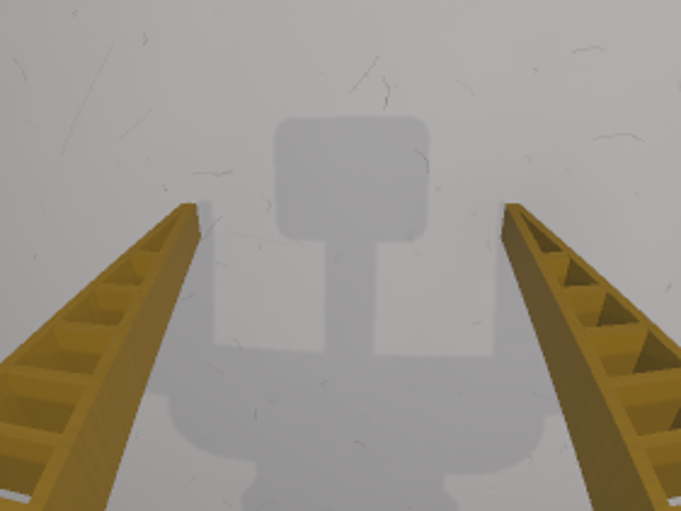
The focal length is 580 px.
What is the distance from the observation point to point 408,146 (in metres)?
0.169

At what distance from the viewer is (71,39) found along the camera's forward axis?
17.4 cm

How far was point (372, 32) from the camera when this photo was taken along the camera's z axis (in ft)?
0.517

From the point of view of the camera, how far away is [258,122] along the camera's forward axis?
0.571 feet

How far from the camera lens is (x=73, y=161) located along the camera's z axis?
0.191 m

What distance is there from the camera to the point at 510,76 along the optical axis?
0.511 feet
